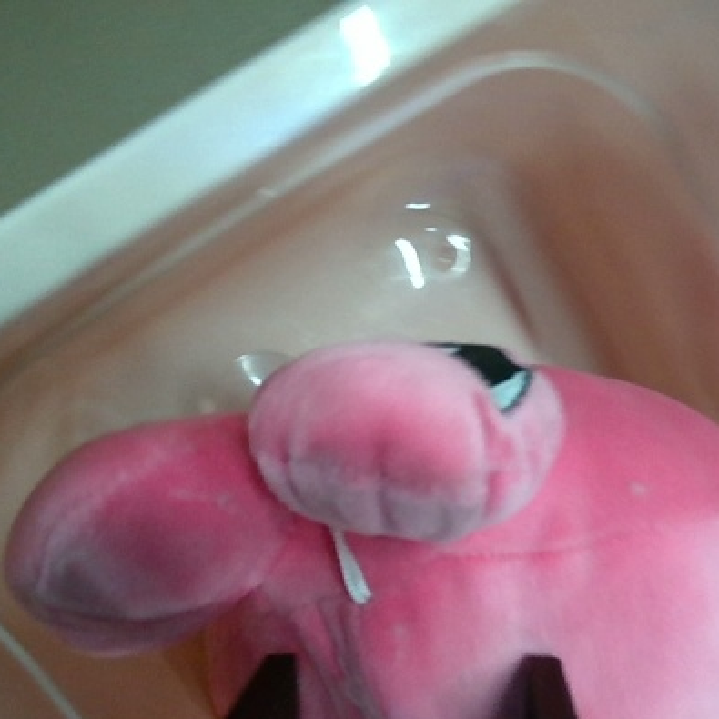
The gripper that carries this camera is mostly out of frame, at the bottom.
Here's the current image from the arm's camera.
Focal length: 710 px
(1) In the gripper's own coordinates, how far up or down is the toy at (417,517) from its approach axis in millimeters? Answer in JSON. Positive means up.
Solution: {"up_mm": 47}
(2) Fingertips: closer than 220mm to the box at (645,192)? Answer in JSON.
Solution: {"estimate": true}
